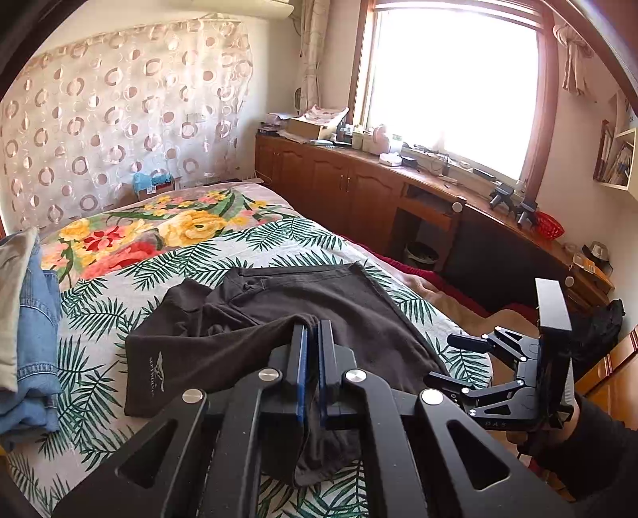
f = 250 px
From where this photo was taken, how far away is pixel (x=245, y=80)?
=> 1.618 metres
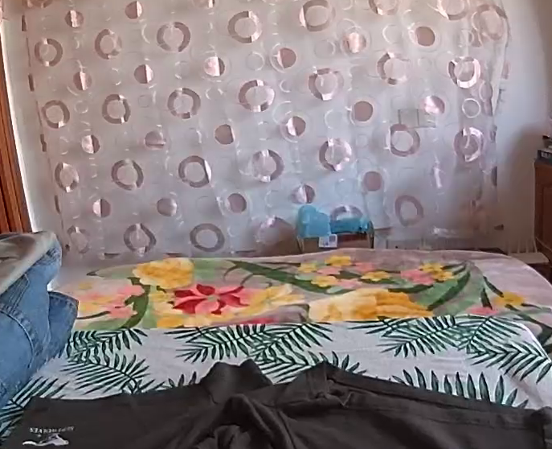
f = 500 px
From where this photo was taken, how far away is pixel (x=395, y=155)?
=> 2.149 metres
